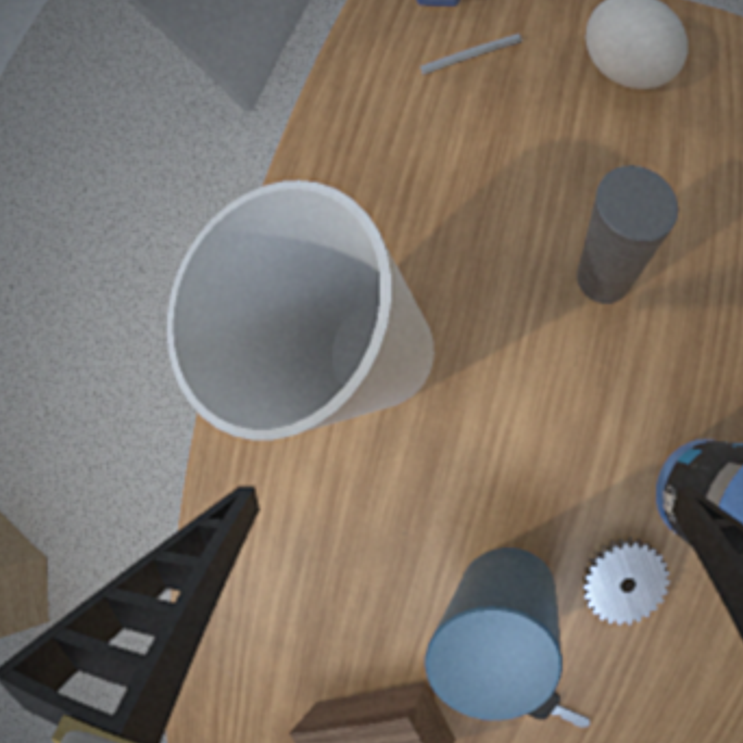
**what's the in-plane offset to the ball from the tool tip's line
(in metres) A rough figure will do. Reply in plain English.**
Translate 0.09 metres to the right and 0.16 metres up.

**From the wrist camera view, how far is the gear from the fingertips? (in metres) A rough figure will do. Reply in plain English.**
About 0.14 metres straight-line.

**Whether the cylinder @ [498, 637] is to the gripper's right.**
Yes.

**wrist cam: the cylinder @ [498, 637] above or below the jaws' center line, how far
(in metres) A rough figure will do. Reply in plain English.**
0.07 metres down in the wrist view.

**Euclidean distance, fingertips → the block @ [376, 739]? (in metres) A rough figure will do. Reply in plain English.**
roughly 0.18 metres

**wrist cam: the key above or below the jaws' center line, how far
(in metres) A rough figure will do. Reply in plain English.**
About 0.17 metres down.

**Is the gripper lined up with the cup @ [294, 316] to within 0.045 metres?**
No.

